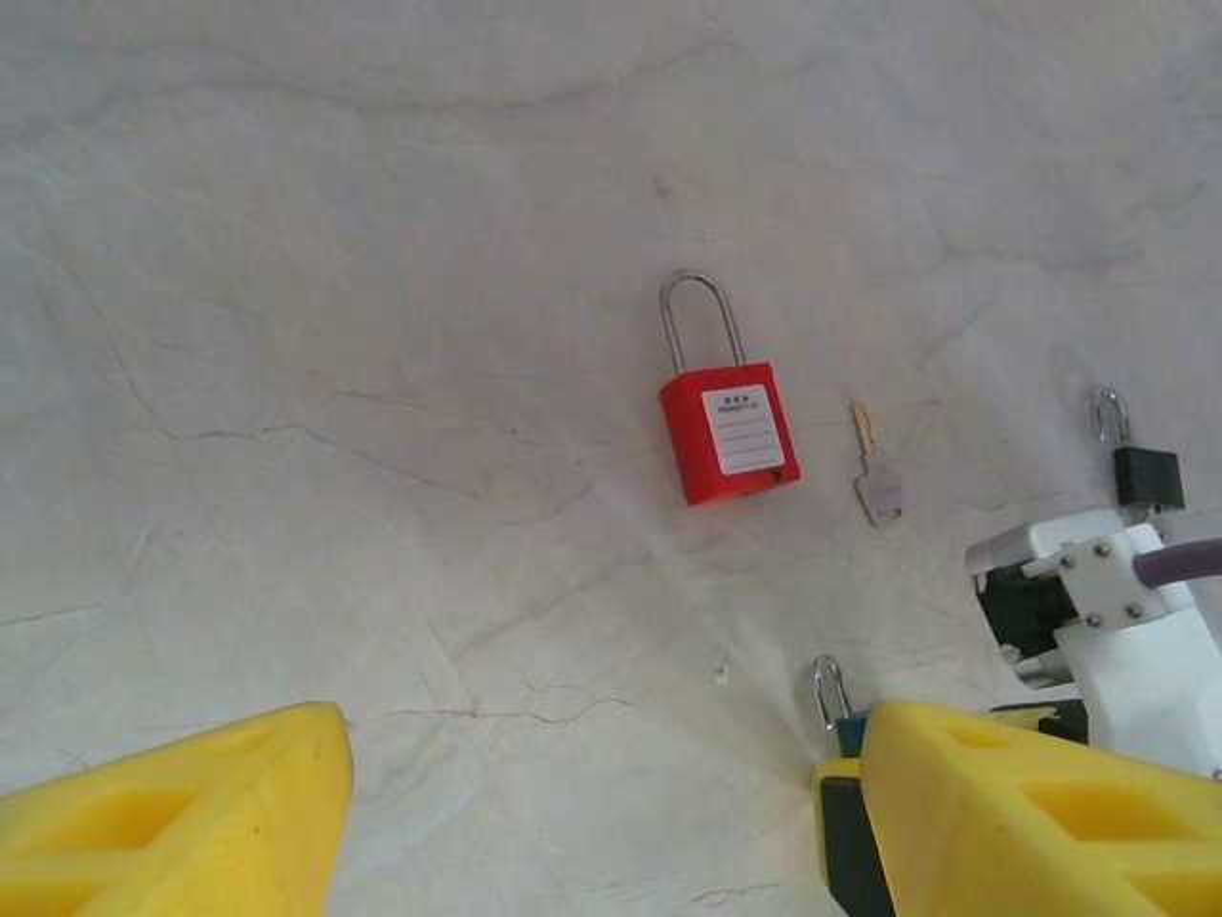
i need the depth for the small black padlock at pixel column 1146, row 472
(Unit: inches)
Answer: Roughly 14.1 inches.
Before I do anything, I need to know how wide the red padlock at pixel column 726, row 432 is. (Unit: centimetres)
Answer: The red padlock at pixel column 726, row 432: about 4.1 centimetres.
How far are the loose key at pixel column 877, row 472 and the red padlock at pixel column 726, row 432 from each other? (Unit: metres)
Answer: About 0.085 metres, straight-line.
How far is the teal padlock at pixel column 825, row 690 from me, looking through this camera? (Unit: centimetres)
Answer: Depth: 27.6 centimetres.
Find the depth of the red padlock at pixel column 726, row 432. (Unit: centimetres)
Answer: The red padlock at pixel column 726, row 432 sits about 26.2 centimetres away.
